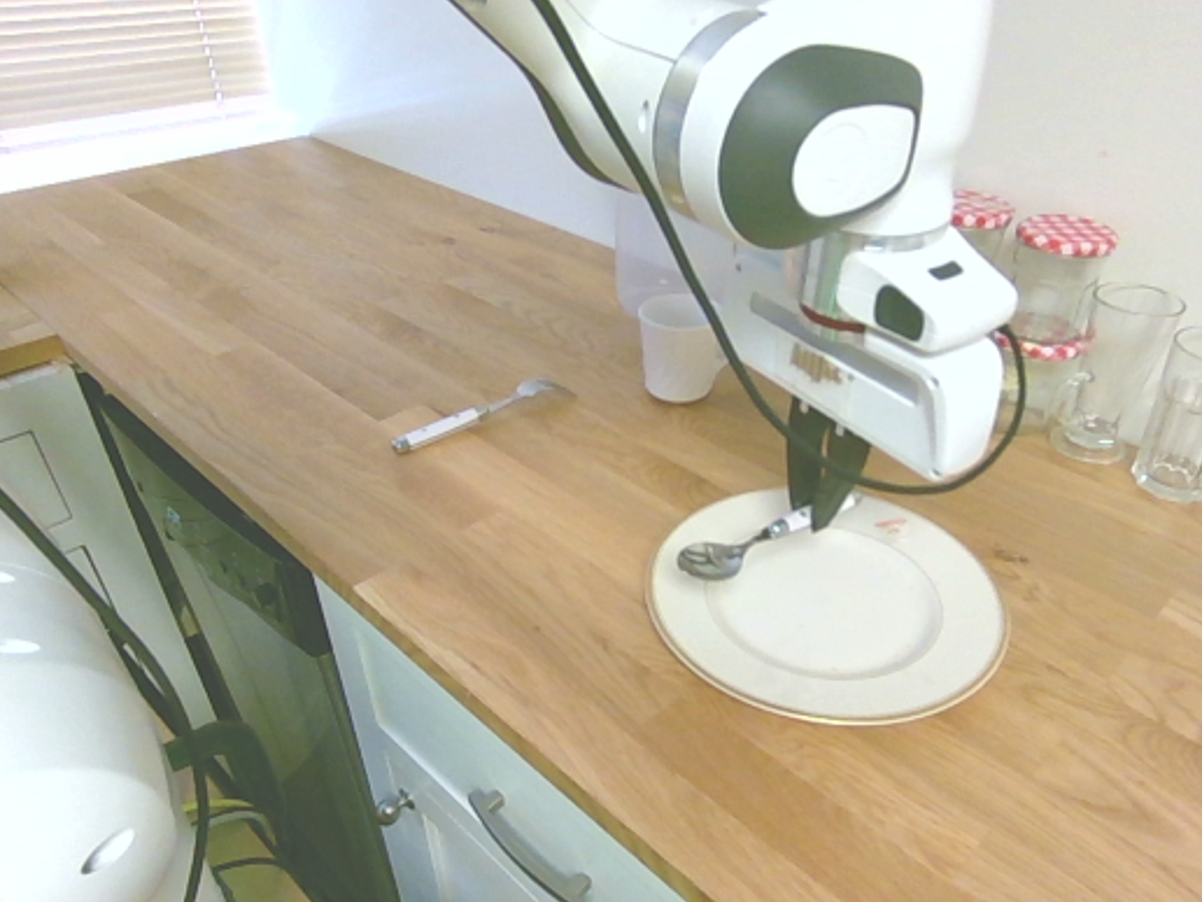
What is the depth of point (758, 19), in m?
0.377
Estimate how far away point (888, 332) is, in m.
0.482
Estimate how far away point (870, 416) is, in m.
0.529
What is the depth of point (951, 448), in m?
0.486
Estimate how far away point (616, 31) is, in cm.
42.1
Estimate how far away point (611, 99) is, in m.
0.424
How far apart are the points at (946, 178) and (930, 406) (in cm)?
11.3
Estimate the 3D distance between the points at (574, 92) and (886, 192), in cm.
15.5
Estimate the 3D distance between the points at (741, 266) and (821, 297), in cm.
9.5
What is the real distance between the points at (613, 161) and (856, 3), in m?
0.128
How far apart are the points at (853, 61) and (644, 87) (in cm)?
9.2
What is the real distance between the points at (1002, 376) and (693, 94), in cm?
21.9
